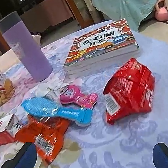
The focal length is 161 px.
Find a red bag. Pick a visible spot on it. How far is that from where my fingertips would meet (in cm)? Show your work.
Where the fingertips would meet: at (95, 143), depth ≈ 12.9 cm
Red bag: at (129, 90), depth ≈ 17.5 cm
Ahead = object depth − fingertip depth = 17.5 − 12.9 = 4.6 cm
Right of the fingertips ≈ 3.9 cm
Down from the fingertips ≈ -4.7 cm
Distance = √(ahead² + right² + down²) = √(4.6² + 3.9² + (-4.7)²) = 7.6 cm
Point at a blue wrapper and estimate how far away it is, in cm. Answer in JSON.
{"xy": [58, 110], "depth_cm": 22.6}
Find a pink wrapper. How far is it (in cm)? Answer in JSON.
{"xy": [77, 98], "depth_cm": 27.3}
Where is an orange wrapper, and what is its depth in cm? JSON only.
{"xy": [43, 134], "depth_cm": 20.8}
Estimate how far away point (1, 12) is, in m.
2.761
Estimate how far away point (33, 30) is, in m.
3.366
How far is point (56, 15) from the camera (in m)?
3.268
